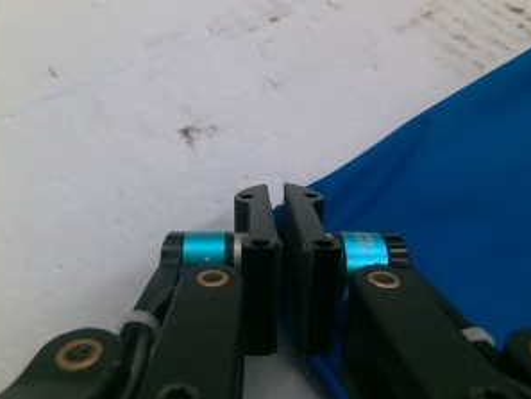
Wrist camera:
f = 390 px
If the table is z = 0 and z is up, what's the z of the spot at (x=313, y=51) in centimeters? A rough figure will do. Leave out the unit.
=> 0
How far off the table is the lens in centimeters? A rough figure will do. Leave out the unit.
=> 10
